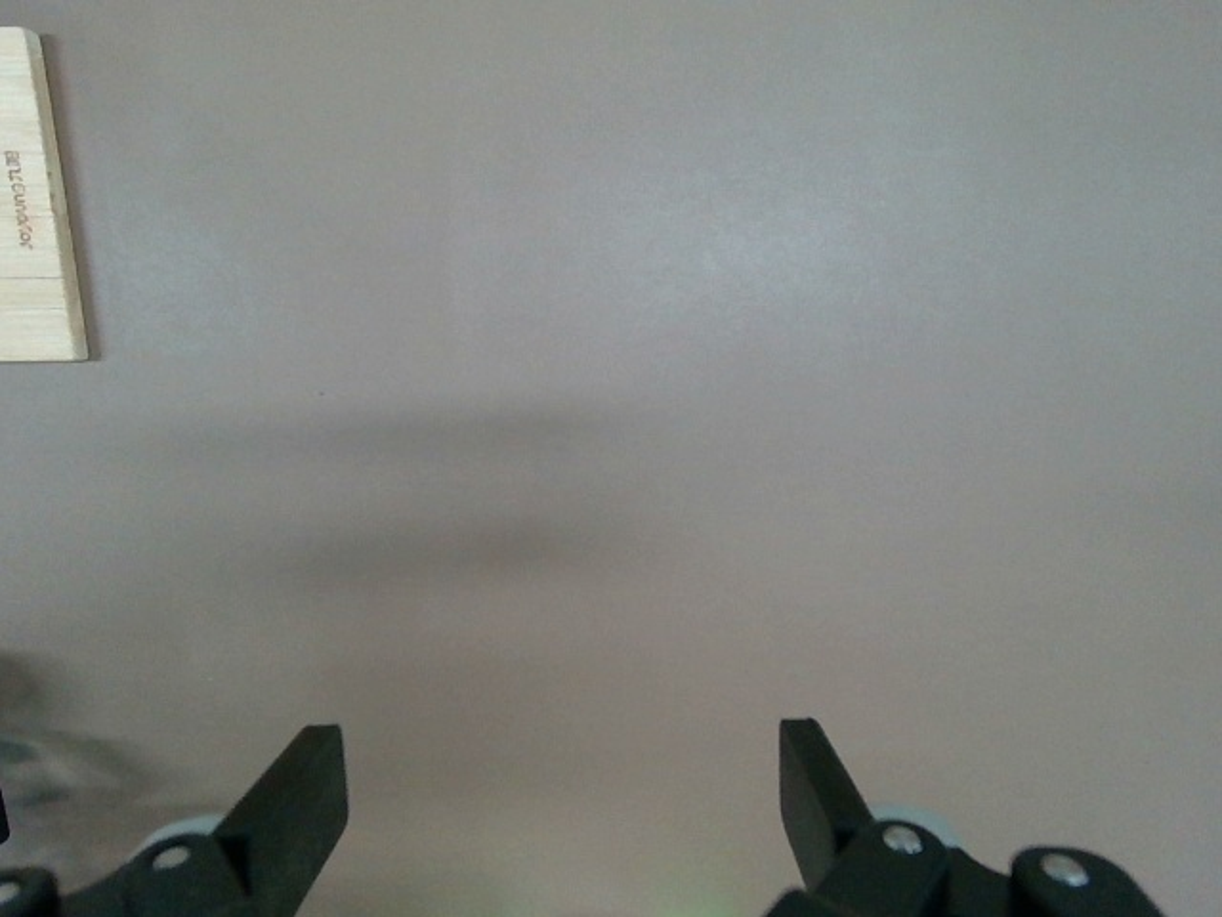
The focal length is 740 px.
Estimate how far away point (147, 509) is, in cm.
61.8
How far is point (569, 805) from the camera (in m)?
0.66
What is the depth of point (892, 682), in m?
0.64
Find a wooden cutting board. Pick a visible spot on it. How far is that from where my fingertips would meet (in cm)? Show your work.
Where the fingertips would meet: pixel (567, 730), depth ~ 16.4 cm
Wooden cutting board: pixel (41, 295), depth ~ 57.1 cm
Ahead = object depth - fingertip depth = 57.1 - 16.4 = 40.7 cm
Right of the fingertips ~ -43.8 cm
Down from the fingertips ~ -19.0 cm
Straight-line distance = sqrt(ahead**2 + right**2 + down**2) = sqrt(40.7**2 + (-43.8)**2 + (-19.0)**2) = 62.7 cm
